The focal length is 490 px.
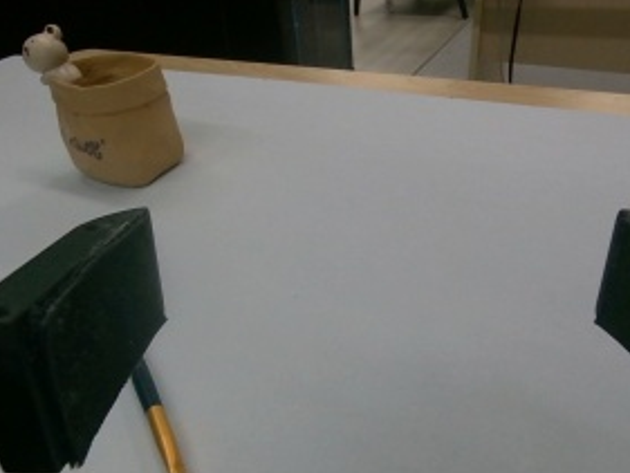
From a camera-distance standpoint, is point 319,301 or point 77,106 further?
point 77,106

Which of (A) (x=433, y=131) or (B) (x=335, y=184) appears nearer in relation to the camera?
(B) (x=335, y=184)

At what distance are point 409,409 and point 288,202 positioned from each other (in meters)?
0.175

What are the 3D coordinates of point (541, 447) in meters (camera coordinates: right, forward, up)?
(0.084, 0.172, -0.078)

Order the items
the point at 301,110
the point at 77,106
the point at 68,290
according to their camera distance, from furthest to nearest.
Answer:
the point at 301,110 > the point at 77,106 > the point at 68,290

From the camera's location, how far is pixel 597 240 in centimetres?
25.9

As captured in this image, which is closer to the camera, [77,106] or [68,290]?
[68,290]

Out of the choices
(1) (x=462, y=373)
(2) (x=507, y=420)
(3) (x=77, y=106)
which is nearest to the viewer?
(2) (x=507, y=420)

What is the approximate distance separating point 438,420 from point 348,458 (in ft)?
0.125

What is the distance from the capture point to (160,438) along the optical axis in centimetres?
19.4

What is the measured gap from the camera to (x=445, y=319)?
230 mm

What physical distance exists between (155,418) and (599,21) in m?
1.582

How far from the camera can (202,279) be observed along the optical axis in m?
0.277

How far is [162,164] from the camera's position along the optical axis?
37.1 centimetres

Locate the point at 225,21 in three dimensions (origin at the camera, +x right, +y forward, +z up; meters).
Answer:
(-0.275, 1.551, 0.670)

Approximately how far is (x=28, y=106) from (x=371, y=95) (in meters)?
0.356

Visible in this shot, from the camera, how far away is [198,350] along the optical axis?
9.27 inches

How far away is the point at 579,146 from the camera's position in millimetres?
345

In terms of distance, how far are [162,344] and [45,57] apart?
21.4cm

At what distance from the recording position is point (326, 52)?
83.54 inches

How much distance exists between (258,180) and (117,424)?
7.77 inches

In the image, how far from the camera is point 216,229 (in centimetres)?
31.5

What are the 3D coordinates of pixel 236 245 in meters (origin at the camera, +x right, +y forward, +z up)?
(-0.046, 0.299, -0.006)
